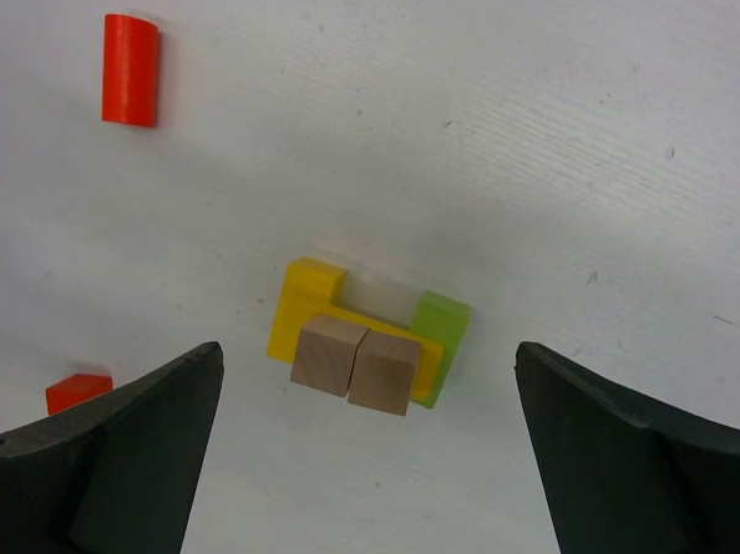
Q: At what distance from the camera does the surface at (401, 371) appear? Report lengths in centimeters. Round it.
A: 19 cm.
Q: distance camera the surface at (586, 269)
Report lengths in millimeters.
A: 229 mm.
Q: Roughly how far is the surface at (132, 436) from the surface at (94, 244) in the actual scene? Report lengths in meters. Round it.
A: 0.21 m.
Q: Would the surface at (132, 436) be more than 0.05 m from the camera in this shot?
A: Yes.
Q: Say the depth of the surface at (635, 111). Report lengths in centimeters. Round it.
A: 21 cm.
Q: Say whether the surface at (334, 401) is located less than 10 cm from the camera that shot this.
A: No.
